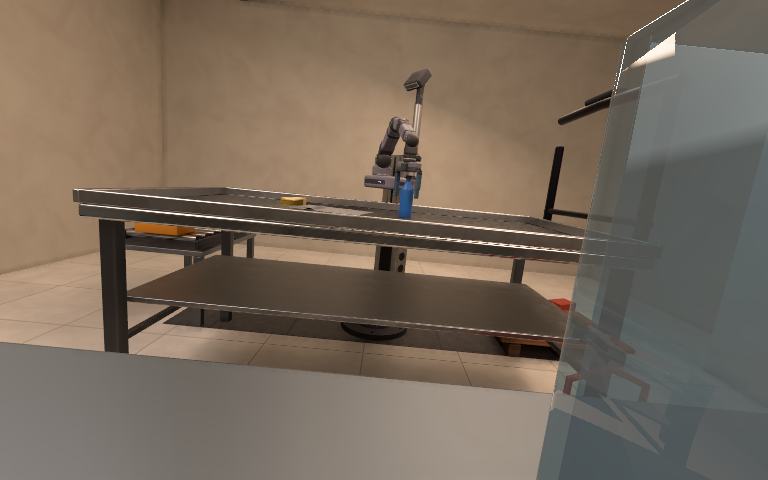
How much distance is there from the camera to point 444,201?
178.75 inches

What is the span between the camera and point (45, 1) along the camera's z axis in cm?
283.6

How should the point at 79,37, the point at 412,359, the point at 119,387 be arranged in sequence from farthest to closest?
the point at 79,37 > the point at 412,359 > the point at 119,387

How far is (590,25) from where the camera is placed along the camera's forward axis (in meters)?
3.951

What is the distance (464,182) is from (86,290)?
4057mm

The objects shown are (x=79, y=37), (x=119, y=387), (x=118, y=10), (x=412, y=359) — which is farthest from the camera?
(x=118, y=10)

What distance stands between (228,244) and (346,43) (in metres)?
3.319

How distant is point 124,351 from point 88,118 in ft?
10.700

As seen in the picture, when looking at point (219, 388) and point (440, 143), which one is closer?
point (219, 388)

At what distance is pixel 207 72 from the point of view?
4301mm

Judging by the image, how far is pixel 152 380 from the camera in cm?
28.1

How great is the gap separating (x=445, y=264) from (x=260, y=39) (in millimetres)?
3796

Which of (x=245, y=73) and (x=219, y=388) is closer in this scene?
(x=219, y=388)

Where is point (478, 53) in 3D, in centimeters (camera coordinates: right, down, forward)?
(120.1, -237.1, 423.2)

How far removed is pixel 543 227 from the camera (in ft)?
6.406

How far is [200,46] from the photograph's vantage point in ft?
13.945

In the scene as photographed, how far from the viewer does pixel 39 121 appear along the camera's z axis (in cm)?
288.1

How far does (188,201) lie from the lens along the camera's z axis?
1124 millimetres

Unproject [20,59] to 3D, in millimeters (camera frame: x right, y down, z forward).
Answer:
(-2939, -1459, 2691)

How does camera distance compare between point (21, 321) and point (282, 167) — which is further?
point (282, 167)

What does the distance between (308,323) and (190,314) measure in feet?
2.649

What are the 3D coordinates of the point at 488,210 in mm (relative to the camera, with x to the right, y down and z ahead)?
(1430, -404, 4554)

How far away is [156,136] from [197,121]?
54.5 cm
